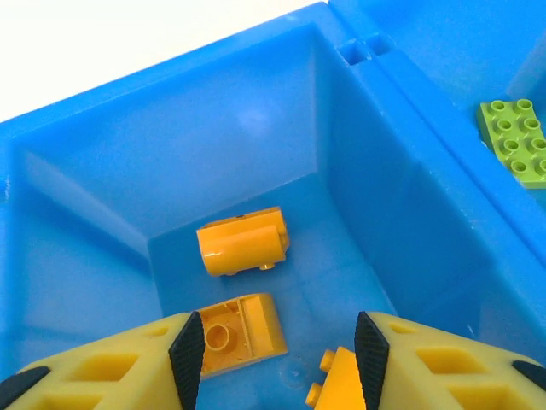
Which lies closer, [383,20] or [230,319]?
[383,20]

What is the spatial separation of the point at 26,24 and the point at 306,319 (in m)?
0.256

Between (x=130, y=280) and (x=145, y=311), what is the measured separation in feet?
0.062

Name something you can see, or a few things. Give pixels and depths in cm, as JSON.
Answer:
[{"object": "tray", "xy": [256, 128], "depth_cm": 17.4}]

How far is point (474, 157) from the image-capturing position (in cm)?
10.0

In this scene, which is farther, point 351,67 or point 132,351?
point 351,67

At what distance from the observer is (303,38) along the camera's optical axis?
141 mm

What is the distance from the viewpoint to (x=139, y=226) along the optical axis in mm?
207

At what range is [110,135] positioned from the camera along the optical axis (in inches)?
5.70

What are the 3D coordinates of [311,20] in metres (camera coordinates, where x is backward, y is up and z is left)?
(-0.139, 0.077, -0.016)

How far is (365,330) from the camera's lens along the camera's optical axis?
0.279ft

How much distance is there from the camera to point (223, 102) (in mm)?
153

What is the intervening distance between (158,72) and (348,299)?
0.150 metres

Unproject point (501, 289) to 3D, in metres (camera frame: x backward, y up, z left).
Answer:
(-0.089, -0.023, -0.061)

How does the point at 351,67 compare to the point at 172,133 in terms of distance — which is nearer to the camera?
the point at 351,67

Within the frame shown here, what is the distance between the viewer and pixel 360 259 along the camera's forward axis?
0.653ft

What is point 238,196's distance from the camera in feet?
0.719

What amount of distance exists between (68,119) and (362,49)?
0.389 ft
